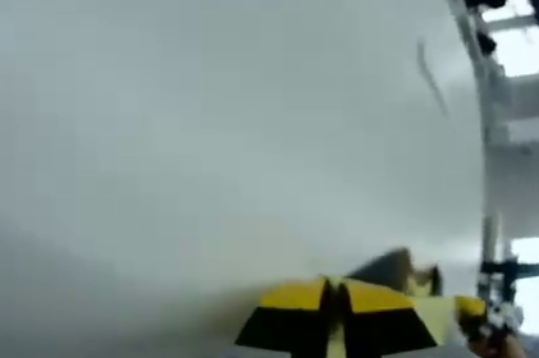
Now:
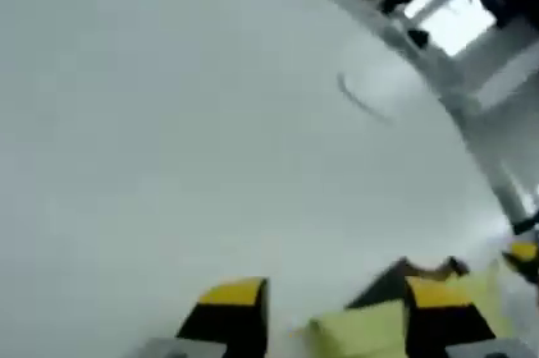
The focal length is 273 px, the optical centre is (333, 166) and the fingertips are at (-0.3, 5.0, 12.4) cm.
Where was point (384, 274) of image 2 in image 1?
[385, 257]
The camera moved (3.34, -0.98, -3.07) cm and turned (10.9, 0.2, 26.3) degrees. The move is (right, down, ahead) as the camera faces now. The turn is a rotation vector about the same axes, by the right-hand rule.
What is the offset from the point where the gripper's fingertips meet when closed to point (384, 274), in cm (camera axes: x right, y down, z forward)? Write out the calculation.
In image 1: (385, 257)
Lens distortion: small
With the camera's turn undone = (385, 257) rotated by (-10.9, -0.2, -26.3) degrees = (438, 281)
Disparity in x = 438 − 384 = 54 px
Pixels from centre = 438 − 333 = 105 px
Depth = (focal length × move right − pixels from centre × move ahead) ÷ disparity = (273 × 3.34 − 105 × (-3.07)) ÷ 54 = (911.82 − (-322.35)) ÷ 54 = 1234.17 ÷ 54 = 22.9 cm
Right of the camera ≈ 4.6 cm
Down from the camera ≈ 9.7 cm
From the fingertips = (right, down, depth) − fingertips = (4.6, 9.7, 22.9) − (-0.3, 5.0, 12.4) = (4.9, 4.7, 10.5) cm
Would closing now pinch that exact spot? no
